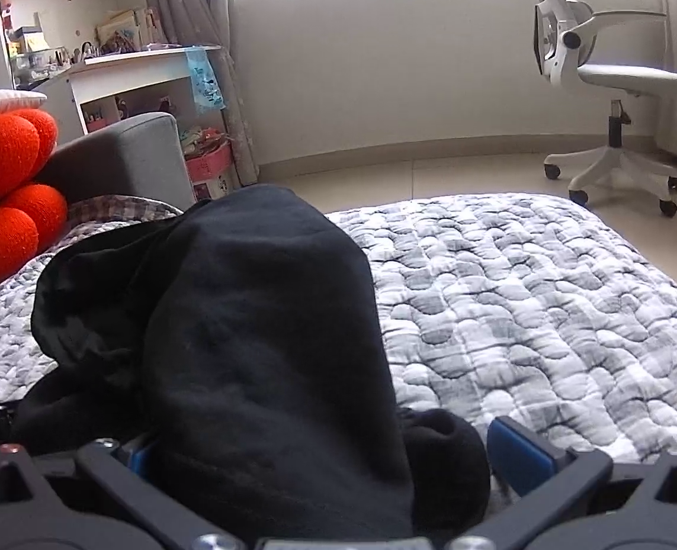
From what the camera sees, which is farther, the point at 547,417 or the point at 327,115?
the point at 327,115

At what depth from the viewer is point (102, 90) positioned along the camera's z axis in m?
1.125

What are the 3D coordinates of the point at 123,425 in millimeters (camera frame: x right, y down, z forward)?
(-80, 54, 144)

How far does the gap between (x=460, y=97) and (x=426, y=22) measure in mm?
393

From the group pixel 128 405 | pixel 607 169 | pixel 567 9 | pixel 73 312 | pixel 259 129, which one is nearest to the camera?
pixel 128 405

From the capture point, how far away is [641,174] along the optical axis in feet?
4.101

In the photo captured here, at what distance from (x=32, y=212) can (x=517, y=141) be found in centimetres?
199.6

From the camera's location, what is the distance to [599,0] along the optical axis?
147.4cm

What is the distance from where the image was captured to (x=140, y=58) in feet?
4.107

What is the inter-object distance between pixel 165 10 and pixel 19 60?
90.8 centimetres

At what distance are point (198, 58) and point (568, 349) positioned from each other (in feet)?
5.980

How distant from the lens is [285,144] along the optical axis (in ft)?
6.967

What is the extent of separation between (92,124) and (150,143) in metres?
0.980

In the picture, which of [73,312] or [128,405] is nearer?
[128,405]

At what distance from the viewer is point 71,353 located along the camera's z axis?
15.4 centimetres

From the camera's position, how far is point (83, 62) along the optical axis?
97.1 cm

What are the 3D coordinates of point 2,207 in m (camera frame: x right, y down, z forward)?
(-0.478, -0.109, 0.493)

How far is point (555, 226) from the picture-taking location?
0.289m

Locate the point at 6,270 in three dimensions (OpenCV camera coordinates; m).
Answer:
(-0.437, -0.017, 0.462)

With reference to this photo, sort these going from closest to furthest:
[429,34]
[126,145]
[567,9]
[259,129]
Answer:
[126,145]
[567,9]
[429,34]
[259,129]

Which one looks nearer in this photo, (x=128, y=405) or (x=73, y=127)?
(x=128, y=405)

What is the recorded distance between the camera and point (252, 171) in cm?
207.7

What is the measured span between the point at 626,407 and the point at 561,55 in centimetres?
131.5
